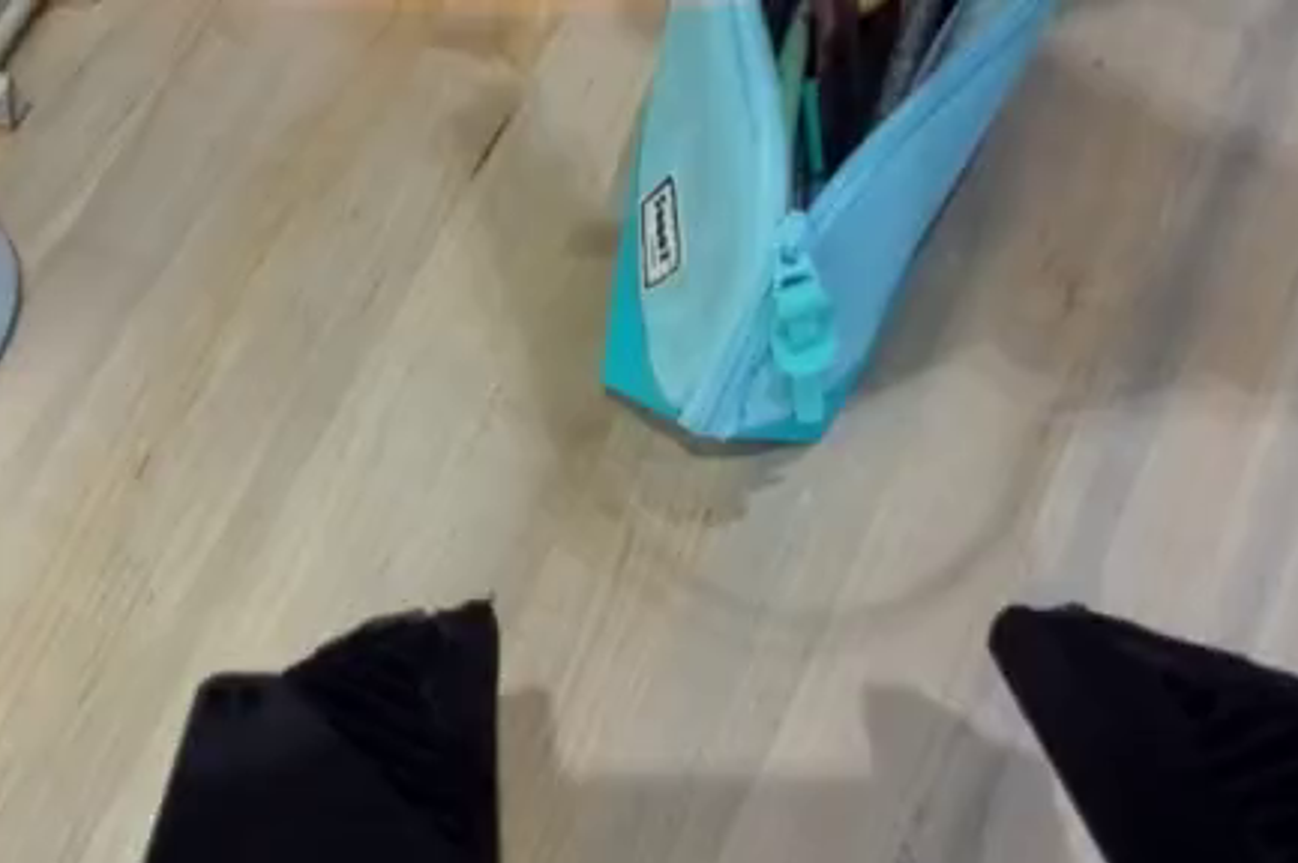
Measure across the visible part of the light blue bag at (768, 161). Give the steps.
Physical size ≈ 9.7 cm
Opposite edges: (652, 99), (919, 243)
Size in the image = √((919 − 652)² + (243 − 99)²) = 303 px
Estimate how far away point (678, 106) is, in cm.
33.9
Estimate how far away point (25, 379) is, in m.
0.410
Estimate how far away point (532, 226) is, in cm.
40.0
